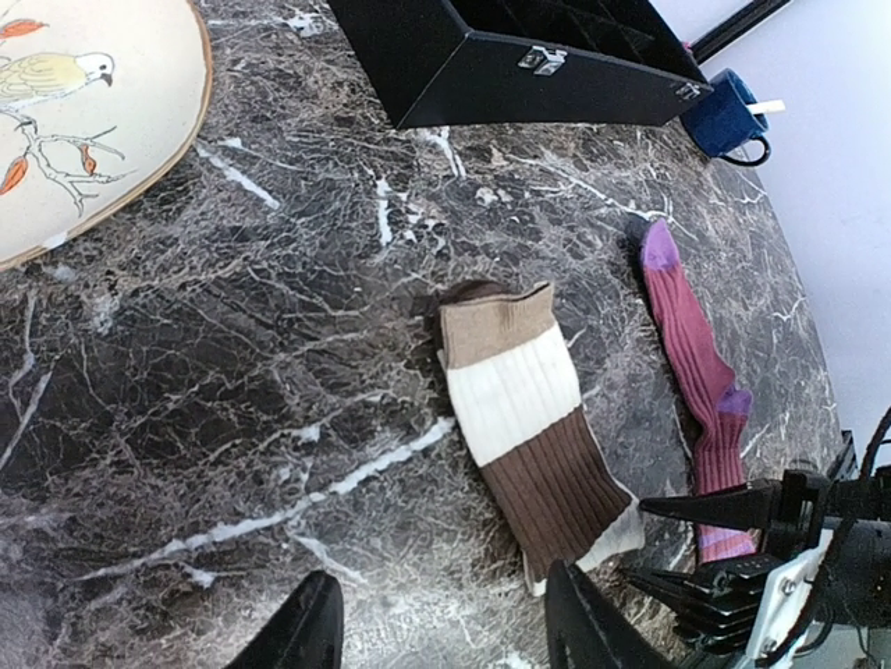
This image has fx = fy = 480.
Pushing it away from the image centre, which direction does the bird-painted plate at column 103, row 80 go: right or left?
Left.
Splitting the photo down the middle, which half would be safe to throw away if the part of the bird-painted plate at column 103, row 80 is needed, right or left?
Right.
